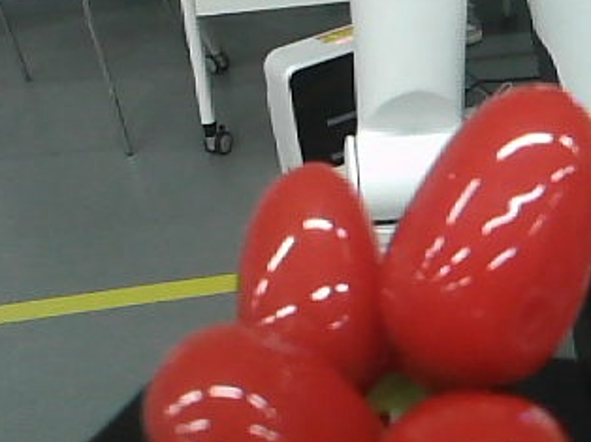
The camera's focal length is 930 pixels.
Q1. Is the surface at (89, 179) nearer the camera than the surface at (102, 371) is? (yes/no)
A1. no

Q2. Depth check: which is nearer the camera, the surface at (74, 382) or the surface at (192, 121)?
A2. the surface at (74, 382)

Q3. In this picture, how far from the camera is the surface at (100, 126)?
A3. around 2.79 m

